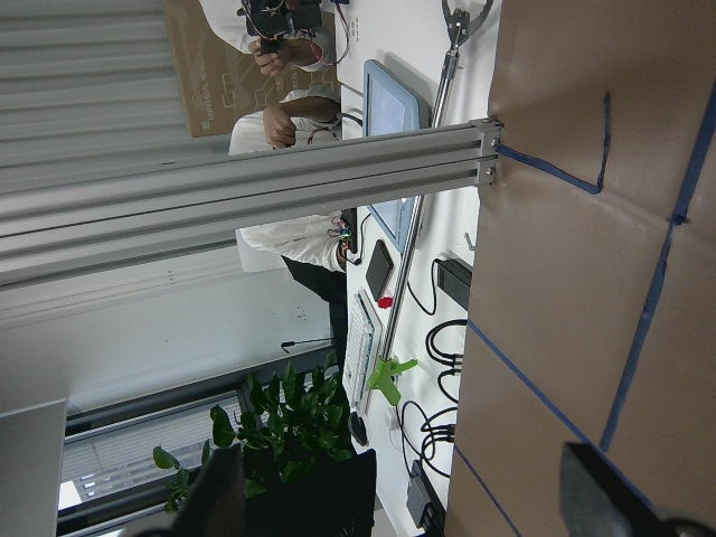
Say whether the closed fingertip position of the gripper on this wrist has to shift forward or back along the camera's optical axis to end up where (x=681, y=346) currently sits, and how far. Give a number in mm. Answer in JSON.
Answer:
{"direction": "forward", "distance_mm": 232}

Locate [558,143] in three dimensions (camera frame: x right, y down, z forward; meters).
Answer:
(0.177, -0.112, 0.465)

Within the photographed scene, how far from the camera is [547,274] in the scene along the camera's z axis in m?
0.519

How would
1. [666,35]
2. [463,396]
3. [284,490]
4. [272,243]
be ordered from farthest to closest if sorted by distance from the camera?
[272,243], [284,490], [463,396], [666,35]

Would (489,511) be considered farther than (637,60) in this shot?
Yes

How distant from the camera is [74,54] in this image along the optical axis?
2805mm

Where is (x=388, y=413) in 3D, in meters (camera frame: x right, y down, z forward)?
(0.070, 0.358, 1.285)

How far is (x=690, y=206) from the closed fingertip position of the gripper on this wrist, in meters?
0.314

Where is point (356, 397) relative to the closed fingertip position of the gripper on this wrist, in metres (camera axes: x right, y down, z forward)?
(-0.023, 0.309, 1.316)

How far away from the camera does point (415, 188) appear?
52.2 centimetres

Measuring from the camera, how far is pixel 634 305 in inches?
16.77

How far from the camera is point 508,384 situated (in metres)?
0.629

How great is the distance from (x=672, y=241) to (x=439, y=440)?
63.2 cm

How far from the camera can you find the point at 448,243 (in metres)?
0.843

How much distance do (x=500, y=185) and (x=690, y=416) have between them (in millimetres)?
277

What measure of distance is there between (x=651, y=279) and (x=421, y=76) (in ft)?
1.739

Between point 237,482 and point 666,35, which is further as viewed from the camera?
point 666,35

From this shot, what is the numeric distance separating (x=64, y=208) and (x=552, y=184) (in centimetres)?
41.9

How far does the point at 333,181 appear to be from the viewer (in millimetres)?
483

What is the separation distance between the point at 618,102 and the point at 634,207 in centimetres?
8.2

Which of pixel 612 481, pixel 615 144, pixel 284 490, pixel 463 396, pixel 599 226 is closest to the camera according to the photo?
pixel 612 481

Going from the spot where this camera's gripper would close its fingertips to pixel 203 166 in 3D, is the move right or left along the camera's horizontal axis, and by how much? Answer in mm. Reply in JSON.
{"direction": "left", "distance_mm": 145}

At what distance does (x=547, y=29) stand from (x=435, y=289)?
53.1 centimetres

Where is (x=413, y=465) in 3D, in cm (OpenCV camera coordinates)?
(12.1, 45.0, 118.6)

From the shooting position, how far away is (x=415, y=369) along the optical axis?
108.7 cm

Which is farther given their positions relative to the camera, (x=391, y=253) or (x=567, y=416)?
(x=391, y=253)

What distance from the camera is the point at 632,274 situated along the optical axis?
0.420m
